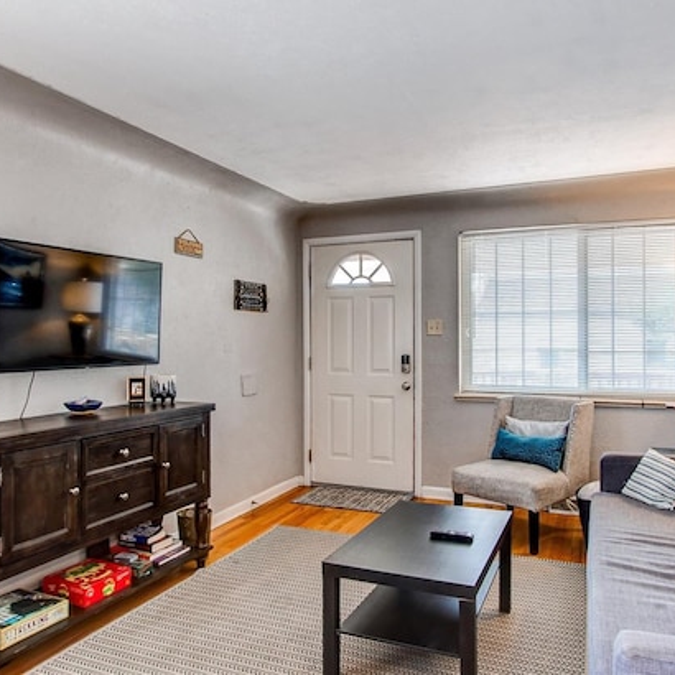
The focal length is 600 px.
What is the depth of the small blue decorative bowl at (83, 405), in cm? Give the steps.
Opposite edges: (65, 408), (103, 402)
Real span across the line of sight ≈ 18.1 cm
Span in the image = √((103 − 65)² + (408 − 402)²) = 38 px
Distance = focal length × real span ÷ span in the image = 600 × 18.1 ÷ 38 = 285.8 cm
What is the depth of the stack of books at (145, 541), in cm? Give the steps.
Opposite edges: (115, 546), (184, 547)
Real span across the line of sight ≈ 35.5 cm
Span in the image = √((184 − 115)² + (547 − 546)²) = 69 px
Distance = focal length × real span ÷ span in the image = 600 × 35.5 ÷ 69 = 308.7 cm
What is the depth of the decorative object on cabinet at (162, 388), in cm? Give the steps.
Opposite edges: (162, 374), (162, 405)
Real span across the line of sight ≈ 17.4 cm
Span in the image = 405 − 374 = 31 px
Distance = focal length × real span ÷ span in the image = 600 × 17.4 ÷ 31 = 336.8 cm
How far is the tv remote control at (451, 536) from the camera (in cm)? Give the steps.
Opposite edges: (429, 534), (473, 539)
Real span across the line of sight ≈ 17.7 cm
Span in the image = √((473 − 429)² + (539 − 534)²) = 44 px
Distance = focal length × real span ÷ span in the image = 600 × 17.7 ÷ 44 = 241.4 cm
